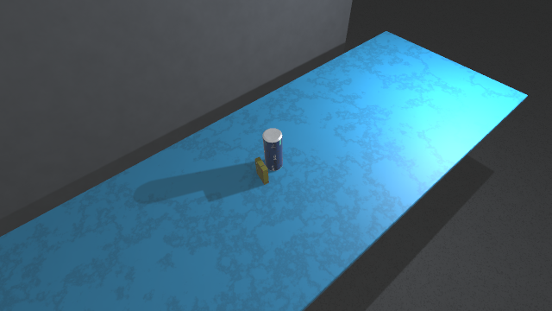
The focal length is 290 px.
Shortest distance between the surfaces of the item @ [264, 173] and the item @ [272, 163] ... 0.018m
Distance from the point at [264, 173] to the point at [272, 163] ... 0.054m
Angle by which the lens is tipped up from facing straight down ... 39°
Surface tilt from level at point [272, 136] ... 2°
